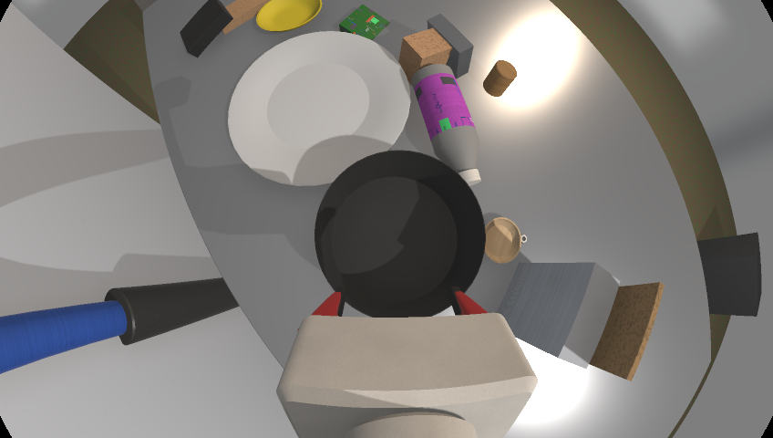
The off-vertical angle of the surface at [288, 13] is 89 degrees.
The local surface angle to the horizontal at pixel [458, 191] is 86 degrees.
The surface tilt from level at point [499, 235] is 0 degrees.
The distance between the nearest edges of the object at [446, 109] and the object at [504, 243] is 0.048 metres.
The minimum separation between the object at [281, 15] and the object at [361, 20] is 0.044 metres.
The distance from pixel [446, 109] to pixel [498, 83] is 0.114 metres.
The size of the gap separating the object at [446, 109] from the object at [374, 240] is 0.010 metres.
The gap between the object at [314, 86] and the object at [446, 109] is 0.004 metres.
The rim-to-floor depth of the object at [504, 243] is 0.009 metres.
